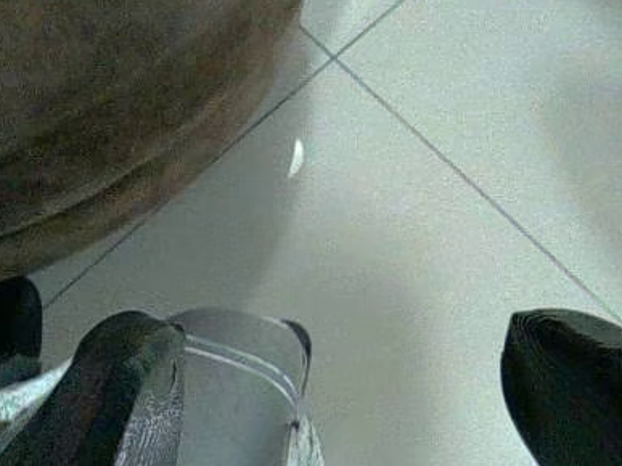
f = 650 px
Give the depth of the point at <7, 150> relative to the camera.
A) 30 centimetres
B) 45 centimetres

B)

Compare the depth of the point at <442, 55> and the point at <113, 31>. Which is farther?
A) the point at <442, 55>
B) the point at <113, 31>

A)

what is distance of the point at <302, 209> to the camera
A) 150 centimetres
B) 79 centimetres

B)

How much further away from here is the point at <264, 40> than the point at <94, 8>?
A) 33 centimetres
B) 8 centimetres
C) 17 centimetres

C)

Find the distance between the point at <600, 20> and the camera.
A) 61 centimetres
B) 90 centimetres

B)

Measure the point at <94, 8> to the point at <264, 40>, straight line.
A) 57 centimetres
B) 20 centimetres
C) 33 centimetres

B)

